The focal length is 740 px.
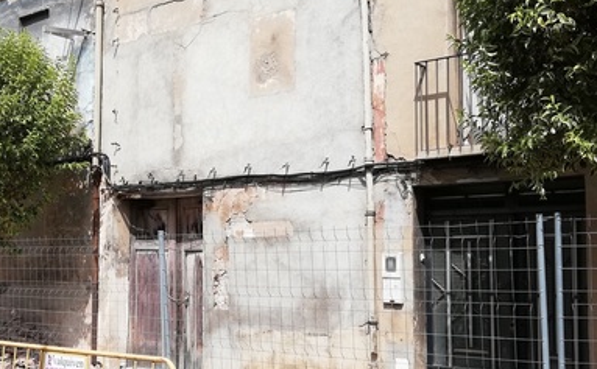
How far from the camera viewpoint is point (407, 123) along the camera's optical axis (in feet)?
29.2

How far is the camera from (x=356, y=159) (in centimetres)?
923

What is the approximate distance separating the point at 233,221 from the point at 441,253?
9.66ft

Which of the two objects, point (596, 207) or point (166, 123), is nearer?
point (596, 207)

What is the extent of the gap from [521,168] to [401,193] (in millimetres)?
2492

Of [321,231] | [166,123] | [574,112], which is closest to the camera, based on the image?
[574,112]

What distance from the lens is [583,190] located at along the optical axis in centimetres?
813

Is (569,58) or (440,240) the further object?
(440,240)

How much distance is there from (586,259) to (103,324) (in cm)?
719

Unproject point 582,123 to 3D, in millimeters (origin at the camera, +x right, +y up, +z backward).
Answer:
(2058, 437, -5649)

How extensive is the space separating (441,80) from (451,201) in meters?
1.45

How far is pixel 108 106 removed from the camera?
1195cm

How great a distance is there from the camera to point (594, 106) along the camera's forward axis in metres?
5.68

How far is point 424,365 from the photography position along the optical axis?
29.0 ft

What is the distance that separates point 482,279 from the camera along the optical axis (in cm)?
857

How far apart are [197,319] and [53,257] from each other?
3.03 meters

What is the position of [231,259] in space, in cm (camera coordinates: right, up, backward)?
(-94, -105, -1021)

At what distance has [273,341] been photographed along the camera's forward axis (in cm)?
965

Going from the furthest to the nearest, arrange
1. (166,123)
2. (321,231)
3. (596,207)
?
(166,123), (321,231), (596,207)

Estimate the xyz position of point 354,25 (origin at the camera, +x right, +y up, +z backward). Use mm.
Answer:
(686, 1982, -9432)

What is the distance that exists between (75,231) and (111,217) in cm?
82

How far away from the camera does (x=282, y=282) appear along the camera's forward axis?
971 cm

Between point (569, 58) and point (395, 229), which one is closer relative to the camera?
point (569, 58)
